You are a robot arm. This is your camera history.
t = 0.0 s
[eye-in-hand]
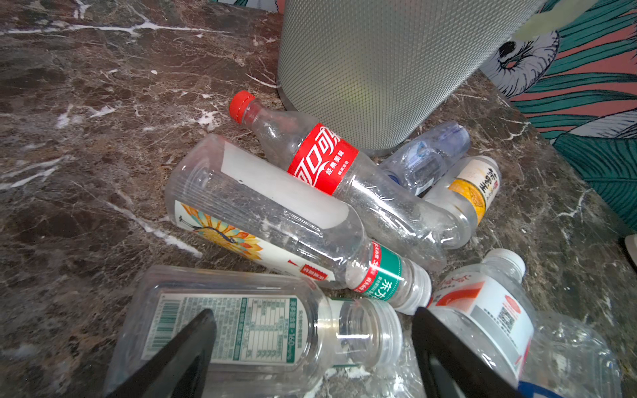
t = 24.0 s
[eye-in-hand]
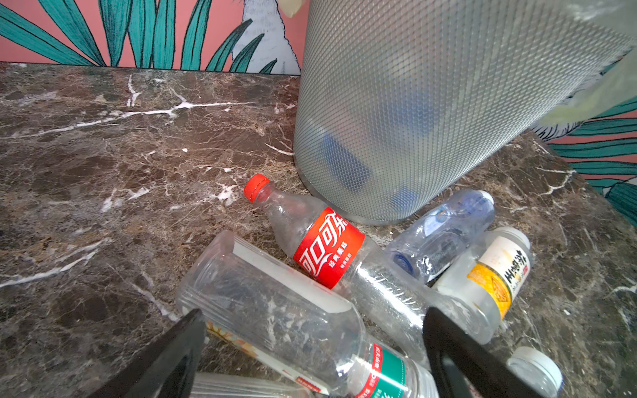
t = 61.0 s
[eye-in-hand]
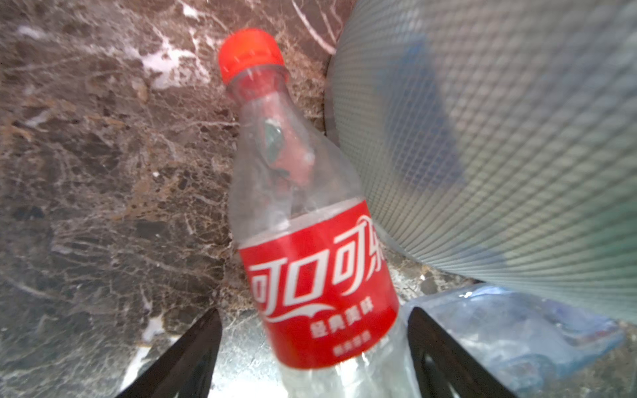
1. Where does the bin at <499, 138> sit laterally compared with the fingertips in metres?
right by 0.061 metres
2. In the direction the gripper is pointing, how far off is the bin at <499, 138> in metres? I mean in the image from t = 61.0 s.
about 0.009 metres
